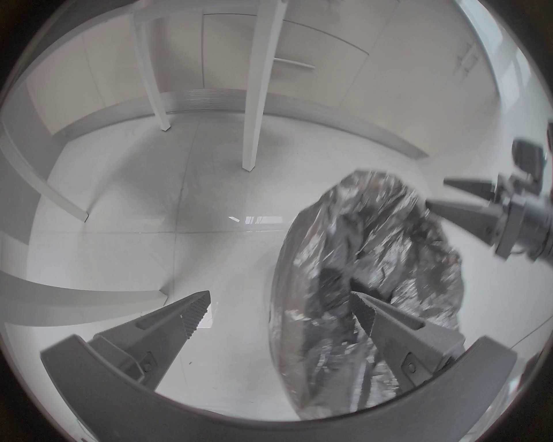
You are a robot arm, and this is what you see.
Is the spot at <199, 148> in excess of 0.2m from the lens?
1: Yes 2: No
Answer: 1
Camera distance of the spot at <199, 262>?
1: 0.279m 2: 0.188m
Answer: 1
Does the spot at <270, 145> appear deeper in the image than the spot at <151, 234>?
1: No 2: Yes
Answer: 2
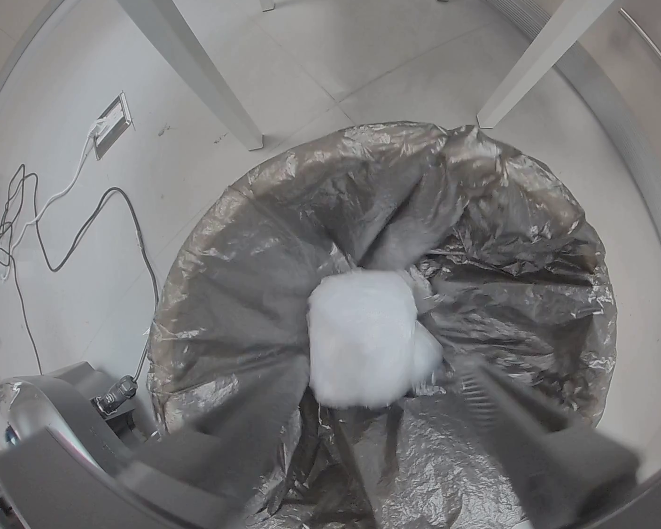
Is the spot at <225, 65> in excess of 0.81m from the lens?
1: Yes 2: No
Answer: 2
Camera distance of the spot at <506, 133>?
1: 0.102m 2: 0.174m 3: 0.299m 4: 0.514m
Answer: 3
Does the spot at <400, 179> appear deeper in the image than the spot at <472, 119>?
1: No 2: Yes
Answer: 1
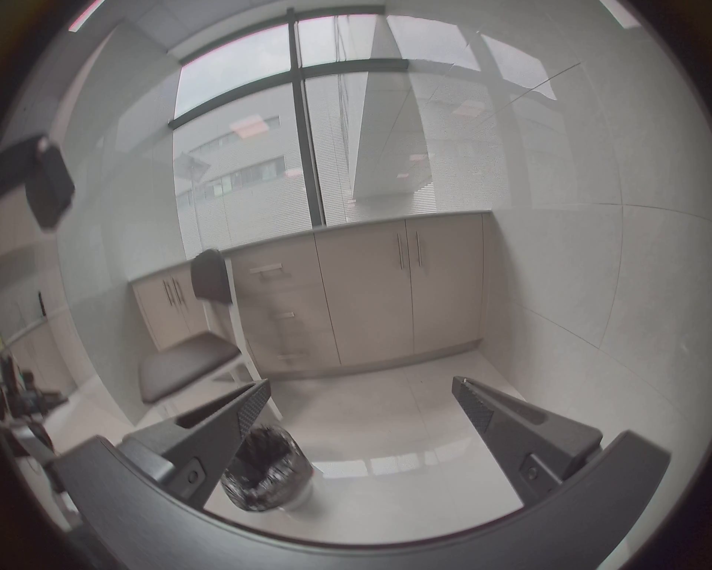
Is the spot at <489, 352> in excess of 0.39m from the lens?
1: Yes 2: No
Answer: 1
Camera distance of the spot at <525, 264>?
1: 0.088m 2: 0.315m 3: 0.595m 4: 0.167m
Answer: 3
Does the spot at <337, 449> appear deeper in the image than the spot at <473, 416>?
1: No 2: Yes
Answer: 2
